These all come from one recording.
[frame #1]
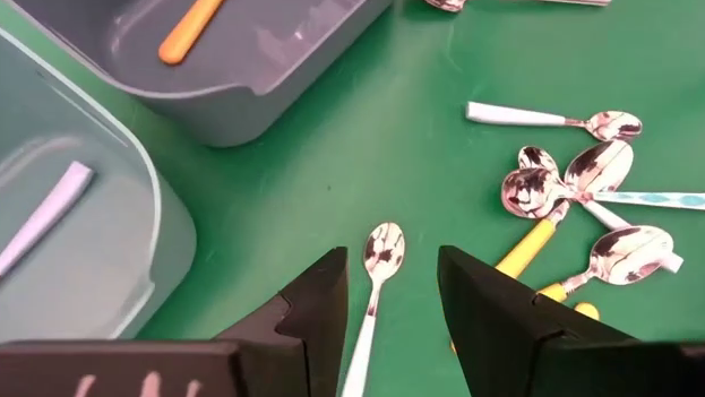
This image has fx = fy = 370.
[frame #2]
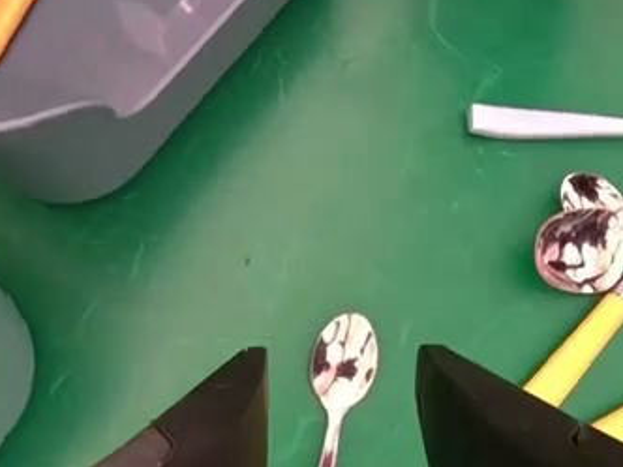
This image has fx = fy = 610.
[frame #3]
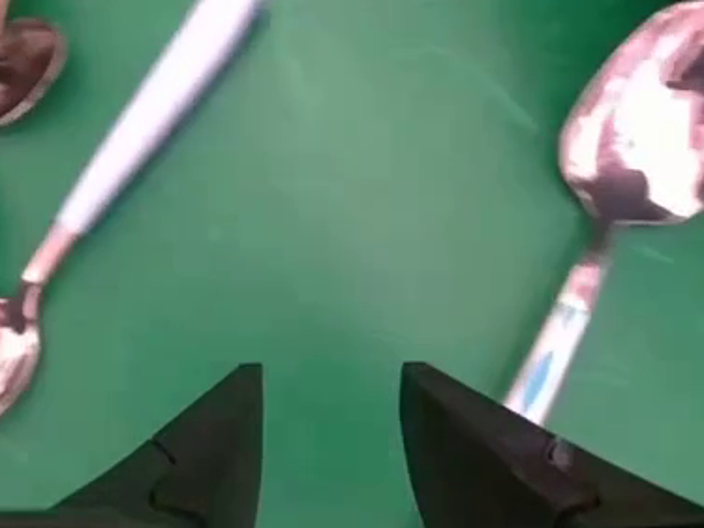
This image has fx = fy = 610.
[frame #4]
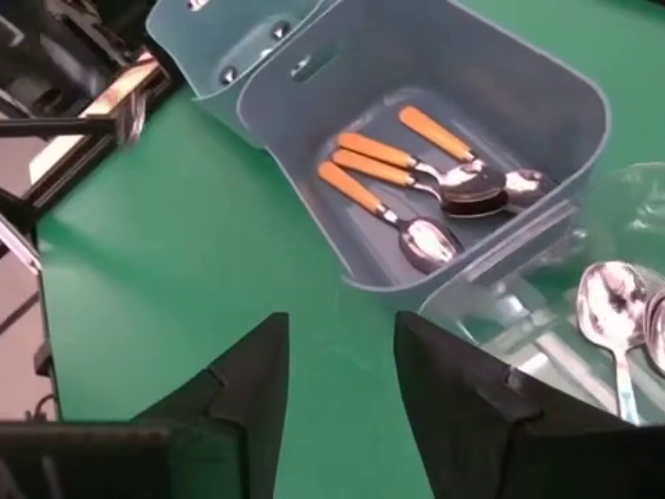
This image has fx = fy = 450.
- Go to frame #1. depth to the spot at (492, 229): 29.1 centimetres
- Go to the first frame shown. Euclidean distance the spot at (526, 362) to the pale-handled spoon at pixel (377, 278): 21.5 centimetres
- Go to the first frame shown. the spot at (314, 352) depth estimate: 6.3 centimetres
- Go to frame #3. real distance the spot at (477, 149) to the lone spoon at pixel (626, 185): 3.8 centimetres
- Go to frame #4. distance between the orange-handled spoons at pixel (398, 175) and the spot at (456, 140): 5.9 centimetres
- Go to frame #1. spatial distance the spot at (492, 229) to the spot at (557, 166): 8.4 centimetres
